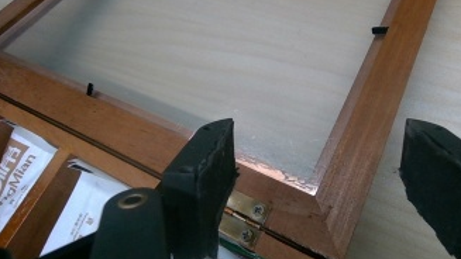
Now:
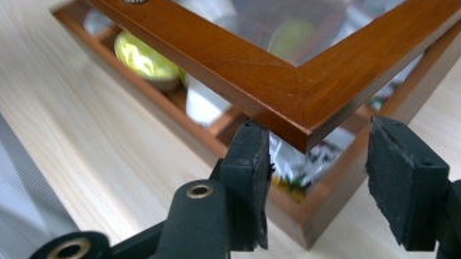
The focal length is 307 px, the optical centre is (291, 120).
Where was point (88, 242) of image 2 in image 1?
on the gripper
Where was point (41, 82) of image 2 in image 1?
out of view
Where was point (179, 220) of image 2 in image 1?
on the gripper
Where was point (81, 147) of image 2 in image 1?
out of view
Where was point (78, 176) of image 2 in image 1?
out of view
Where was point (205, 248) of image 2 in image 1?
on the gripper
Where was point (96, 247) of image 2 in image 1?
on the gripper
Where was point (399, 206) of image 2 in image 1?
on the gripper
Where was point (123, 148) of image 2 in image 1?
out of view
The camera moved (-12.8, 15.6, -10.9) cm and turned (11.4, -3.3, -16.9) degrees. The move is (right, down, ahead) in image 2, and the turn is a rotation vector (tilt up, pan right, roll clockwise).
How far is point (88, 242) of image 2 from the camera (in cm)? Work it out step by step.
In image 1: it moves with the camera, so can't triangulate
Depth ≈ 5.7 cm
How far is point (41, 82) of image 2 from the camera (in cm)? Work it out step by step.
In image 1: out of view, so can't triangulate
Depth ≈ 26.6 cm
